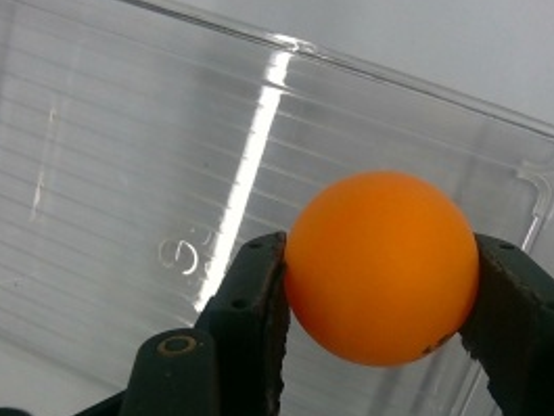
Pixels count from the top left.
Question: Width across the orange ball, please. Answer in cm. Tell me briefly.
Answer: Looks like 3.4 cm.

